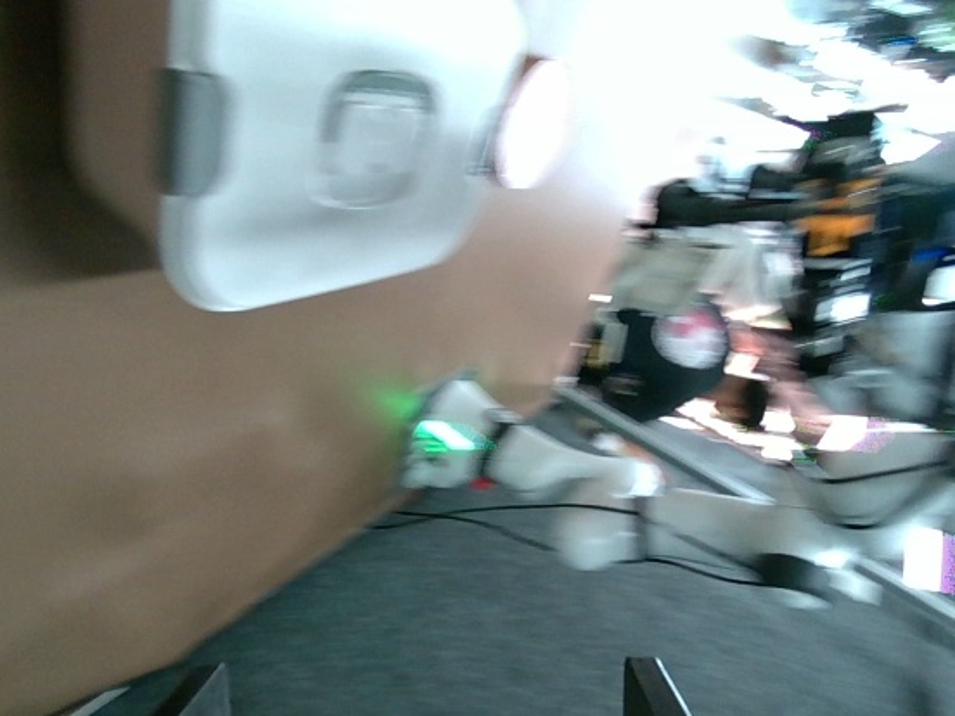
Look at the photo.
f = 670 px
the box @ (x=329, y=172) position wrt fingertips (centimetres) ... left 8.9 / up 20.8 / forward 31.6
